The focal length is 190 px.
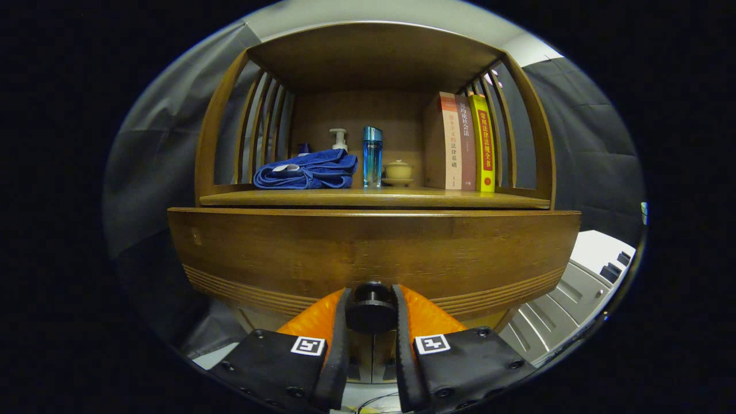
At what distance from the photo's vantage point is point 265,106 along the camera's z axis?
13.85 inches

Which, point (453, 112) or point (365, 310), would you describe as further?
point (453, 112)

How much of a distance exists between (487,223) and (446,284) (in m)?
0.079

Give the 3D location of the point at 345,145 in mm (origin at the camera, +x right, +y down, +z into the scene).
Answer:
(-79, -232, 511)

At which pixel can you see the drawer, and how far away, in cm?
[368, 253], 15.9 cm

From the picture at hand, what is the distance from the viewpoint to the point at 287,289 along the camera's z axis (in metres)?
0.163

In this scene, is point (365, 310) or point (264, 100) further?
point (264, 100)

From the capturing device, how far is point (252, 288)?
0.163m

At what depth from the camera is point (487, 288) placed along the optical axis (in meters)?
0.167

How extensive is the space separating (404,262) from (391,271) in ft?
0.049

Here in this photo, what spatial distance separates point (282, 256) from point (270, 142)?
1.354 feet

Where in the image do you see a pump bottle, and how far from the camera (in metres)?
[339, 139], 0.502 metres

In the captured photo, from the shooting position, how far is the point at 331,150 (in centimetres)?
36.9

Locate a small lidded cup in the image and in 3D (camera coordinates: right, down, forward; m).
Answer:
(398, 171), at (0.065, -0.129, 0.471)

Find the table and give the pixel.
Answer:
(374, 199)

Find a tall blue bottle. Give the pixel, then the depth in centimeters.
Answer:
(372, 155), 49.1 centimeters

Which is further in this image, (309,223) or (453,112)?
(453,112)

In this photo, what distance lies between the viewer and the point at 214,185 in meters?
0.237

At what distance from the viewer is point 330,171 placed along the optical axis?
12.33 inches

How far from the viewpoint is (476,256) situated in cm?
16.2

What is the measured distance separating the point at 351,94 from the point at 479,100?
40.4 centimetres

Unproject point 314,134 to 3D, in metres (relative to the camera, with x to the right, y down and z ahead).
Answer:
(-0.184, -0.289, 0.526)

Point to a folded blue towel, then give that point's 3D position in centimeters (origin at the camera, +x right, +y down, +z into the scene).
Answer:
(308, 169), at (-11.5, -9.2, 31.3)
